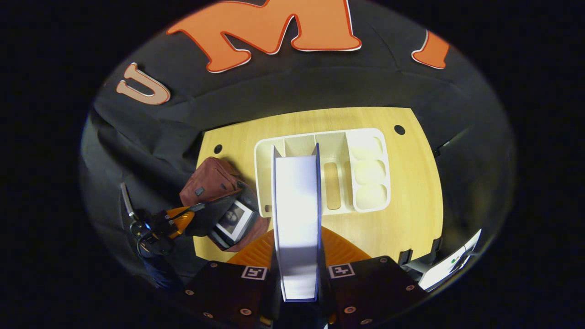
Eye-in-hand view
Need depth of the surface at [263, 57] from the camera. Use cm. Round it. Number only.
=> 24
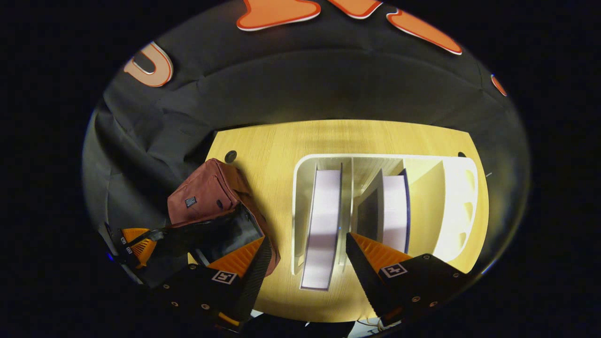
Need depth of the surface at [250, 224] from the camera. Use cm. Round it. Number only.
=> 35
